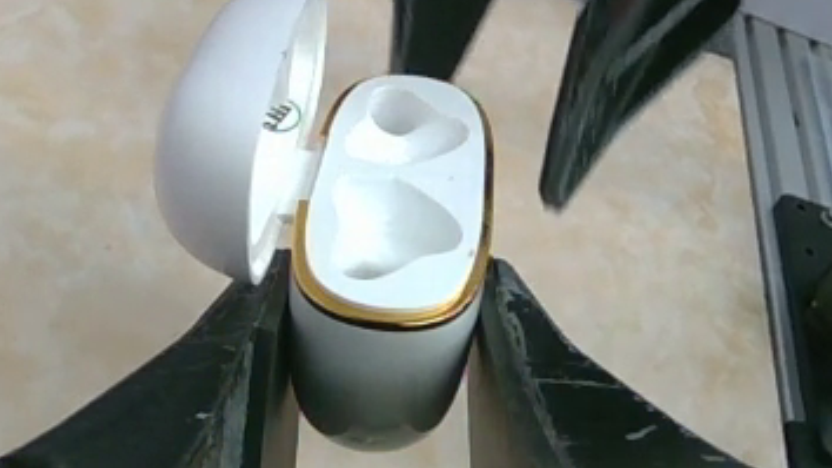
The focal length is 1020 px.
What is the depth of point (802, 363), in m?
0.579
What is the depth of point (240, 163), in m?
0.116
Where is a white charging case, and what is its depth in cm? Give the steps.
Pixel: (358, 189)
Endpoints: (215, 17), (465, 362)
Span in the image = sqrt((465 - 215)**2 + (362 - 17)**2) = 426 px
Actual span ~ 5.2 cm
Depth = focal length * actual span / span in the image = 1020 * 5.2 / 426 = 12.5 cm
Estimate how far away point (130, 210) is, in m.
0.513
